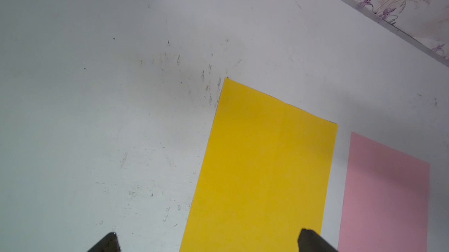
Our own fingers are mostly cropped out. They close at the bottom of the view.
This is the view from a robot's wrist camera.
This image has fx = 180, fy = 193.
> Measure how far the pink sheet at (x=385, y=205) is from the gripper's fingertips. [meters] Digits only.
0.396
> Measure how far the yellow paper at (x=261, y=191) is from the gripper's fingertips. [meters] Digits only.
0.191
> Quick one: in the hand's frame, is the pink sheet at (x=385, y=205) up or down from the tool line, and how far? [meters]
down 0.166
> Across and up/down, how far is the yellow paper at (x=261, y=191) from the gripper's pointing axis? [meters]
right 0.073 and down 0.103
